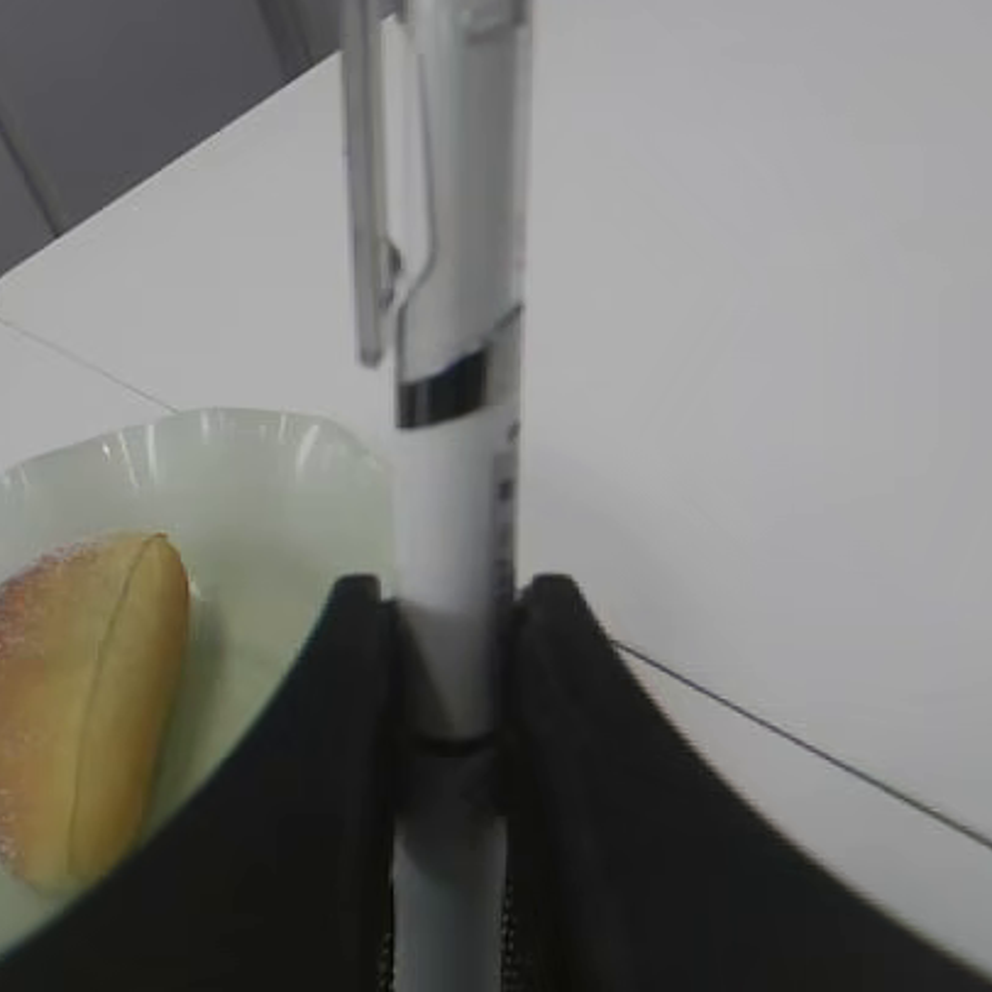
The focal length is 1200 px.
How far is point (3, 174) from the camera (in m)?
1.140
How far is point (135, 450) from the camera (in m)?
0.449
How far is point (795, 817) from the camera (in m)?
0.323
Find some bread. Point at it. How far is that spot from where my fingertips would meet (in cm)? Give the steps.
Where the fingertips would meet: at (447, 610), depth ≈ 12.1 cm
Bread: at (67, 663), depth ≈ 35.7 cm
Ahead = object depth − fingertip depth = 35.7 − 12.1 = 23.6 cm
Right of the fingertips ≈ -11.5 cm
Down from the fingertips ≈ 6.5 cm
Distance = √(ahead² + right² + down²) = √(23.6² + (-11.5)² + 6.5²) = 27.0 cm
